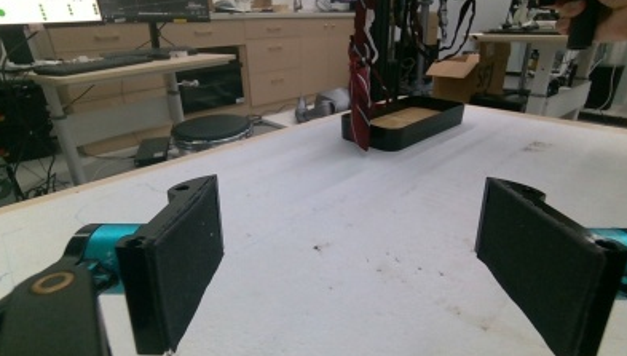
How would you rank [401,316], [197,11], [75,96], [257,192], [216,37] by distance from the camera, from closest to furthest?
[401,316] < [257,192] < [197,11] < [75,96] < [216,37]

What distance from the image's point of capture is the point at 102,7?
153.6cm

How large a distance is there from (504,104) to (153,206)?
2142 mm

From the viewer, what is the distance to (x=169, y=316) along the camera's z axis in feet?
0.23

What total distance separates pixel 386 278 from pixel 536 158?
11.58 inches

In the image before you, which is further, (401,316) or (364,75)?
(364,75)

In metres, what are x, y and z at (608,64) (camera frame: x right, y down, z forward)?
(2.303, -0.884, 2.669)

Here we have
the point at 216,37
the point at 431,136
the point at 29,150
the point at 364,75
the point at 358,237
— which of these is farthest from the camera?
the point at 216,37

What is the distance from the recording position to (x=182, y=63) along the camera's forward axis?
4.799ft

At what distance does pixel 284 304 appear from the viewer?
0.687 feet

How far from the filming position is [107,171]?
6.689ft

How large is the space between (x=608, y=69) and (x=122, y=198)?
11.582 ft

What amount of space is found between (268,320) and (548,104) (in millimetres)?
2252

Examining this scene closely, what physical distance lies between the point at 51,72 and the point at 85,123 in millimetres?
474

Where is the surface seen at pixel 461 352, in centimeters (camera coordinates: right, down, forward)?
(7.6, 8.9, 17.6)

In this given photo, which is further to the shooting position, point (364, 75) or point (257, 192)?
point (364, 75)

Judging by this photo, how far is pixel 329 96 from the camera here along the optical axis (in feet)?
8.33

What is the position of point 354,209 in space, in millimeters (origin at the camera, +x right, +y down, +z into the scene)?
(37, 29, 310)

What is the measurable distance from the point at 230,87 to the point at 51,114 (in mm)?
1466

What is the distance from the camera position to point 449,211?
303 mm

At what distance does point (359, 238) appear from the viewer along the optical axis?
0.27m

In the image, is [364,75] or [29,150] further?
[29,150]

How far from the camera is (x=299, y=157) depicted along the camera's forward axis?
429 mm
